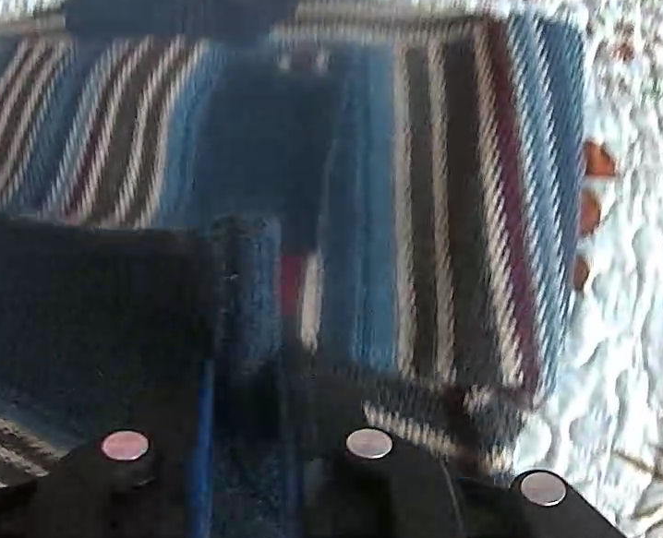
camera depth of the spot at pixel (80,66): 32.2 centimetres
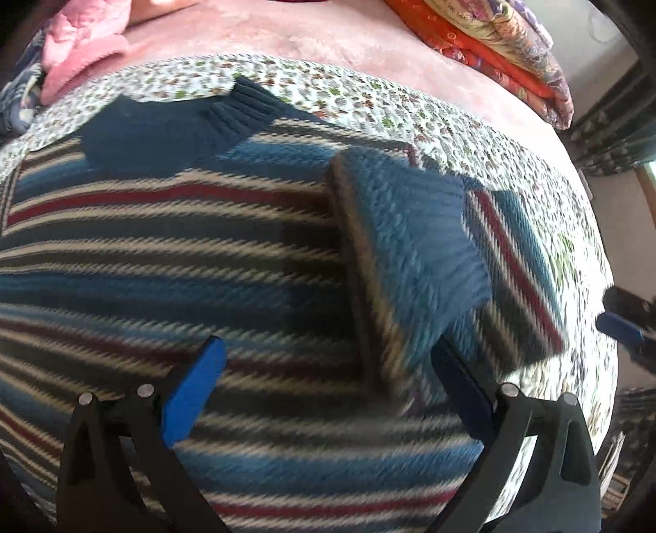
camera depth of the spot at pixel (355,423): 12.5 centimetres
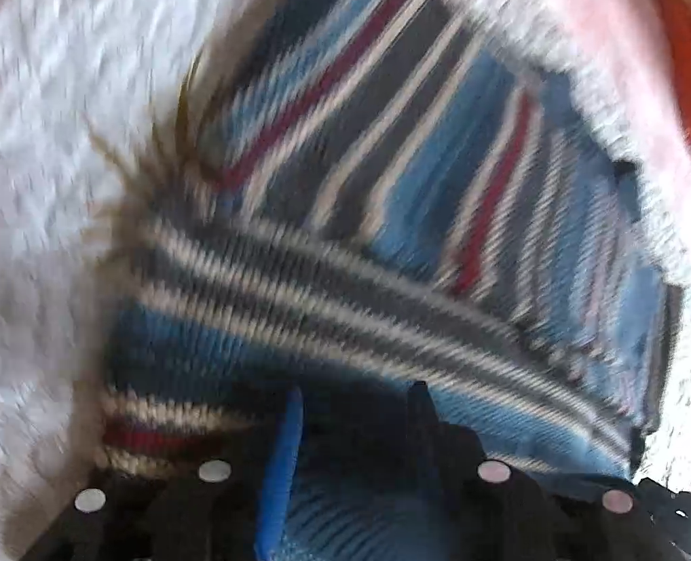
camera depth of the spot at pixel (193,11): 14.8 centimetres
